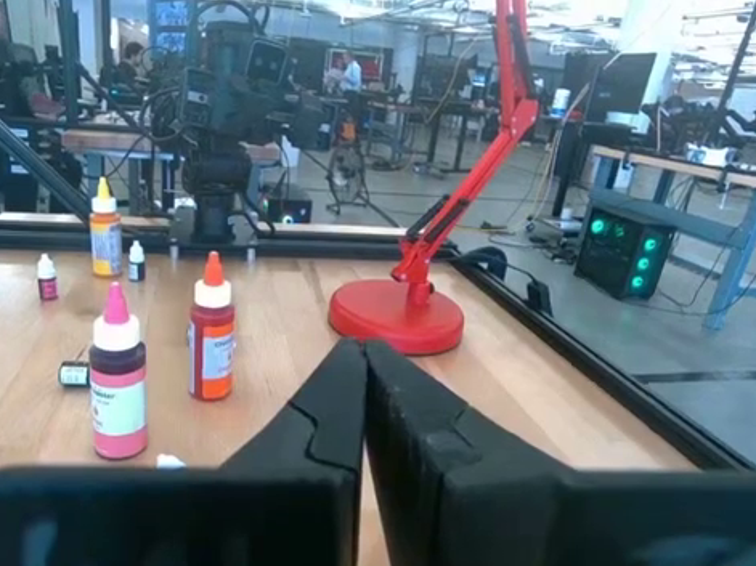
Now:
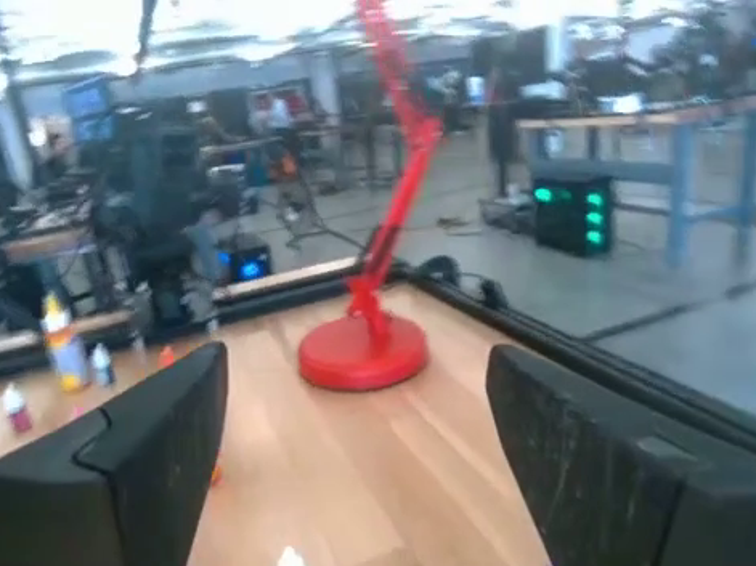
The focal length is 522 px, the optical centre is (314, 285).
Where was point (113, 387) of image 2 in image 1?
[141, 283]
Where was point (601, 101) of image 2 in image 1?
[687, 147]
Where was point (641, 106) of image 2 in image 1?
[727, 163]
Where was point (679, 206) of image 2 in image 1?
[733, 273]
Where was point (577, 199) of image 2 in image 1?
[630, 239]
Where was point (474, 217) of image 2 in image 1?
[519, 230]
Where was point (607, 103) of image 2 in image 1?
[693, 151]
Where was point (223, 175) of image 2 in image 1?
[304, 103]
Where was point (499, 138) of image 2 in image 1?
[569, 159]
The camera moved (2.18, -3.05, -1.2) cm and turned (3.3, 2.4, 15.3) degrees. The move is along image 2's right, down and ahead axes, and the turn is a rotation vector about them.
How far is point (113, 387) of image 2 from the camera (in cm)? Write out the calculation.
Same point in image 1: (141, 283)
Lens distortion: small
Corrected for the turn = (141, 283) rotated by (-3.3, -2.4, -15.3) degrees = (126, 363)
Disparity in y = 363 - 387 = -24 px
Pixels from centre = 363 - 285 = 78 px
Depth = (focal length * move down - pixels from centre * move ahead) / disparity = (522 * (-3.05) - 78 * (-1.2)) / (-24) = (-1592.1 - (-93.6)) / (-24) = -1498.5 / (-24) = 62.4 cm
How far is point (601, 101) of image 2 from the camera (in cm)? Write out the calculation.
Same point in image 1: (687, 147)
Lens distortion: small
Corrected for the turn = (687, 147) rotated by (-3.3, -2.4, -15.3) degrees = (606, 96)
Disparity in x = 606 - 601 = 5 px, too small to triangulate
Depth by eye ≈ 345.6 cm
